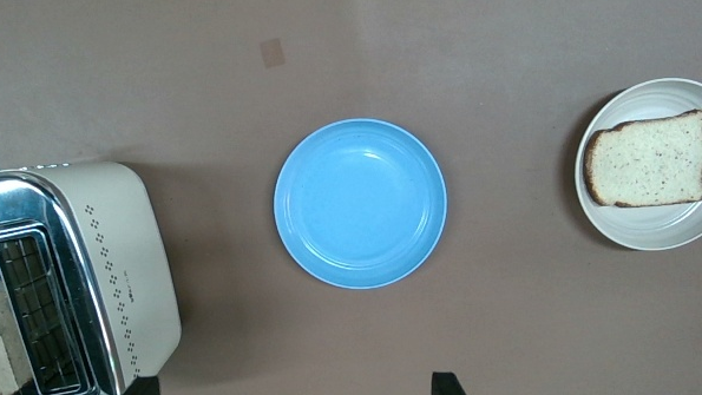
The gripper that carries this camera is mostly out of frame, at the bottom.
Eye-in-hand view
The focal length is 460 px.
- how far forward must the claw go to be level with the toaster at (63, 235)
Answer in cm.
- 20.7 cm.
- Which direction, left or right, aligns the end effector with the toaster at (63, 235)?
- Left.
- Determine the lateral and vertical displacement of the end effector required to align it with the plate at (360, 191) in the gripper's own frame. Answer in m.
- Right by 0.048 m / up by 0.052 m.
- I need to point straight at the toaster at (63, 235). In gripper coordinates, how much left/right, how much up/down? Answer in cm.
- Left by 20.6 cm / up by 2.5 cm.
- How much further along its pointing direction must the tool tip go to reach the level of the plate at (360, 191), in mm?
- 383 mm.
